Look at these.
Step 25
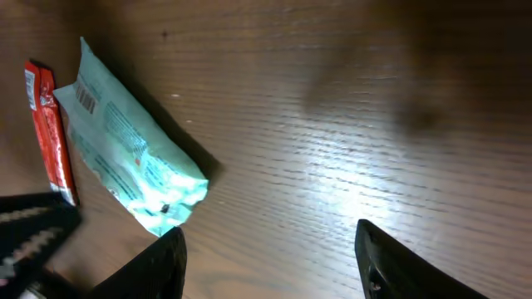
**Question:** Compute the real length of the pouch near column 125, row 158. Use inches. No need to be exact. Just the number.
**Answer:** 5

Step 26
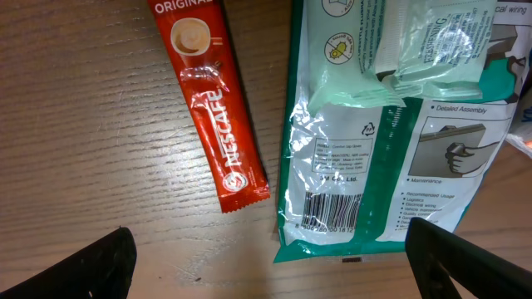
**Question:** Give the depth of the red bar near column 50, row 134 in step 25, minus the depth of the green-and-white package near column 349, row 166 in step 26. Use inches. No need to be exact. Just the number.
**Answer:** 3

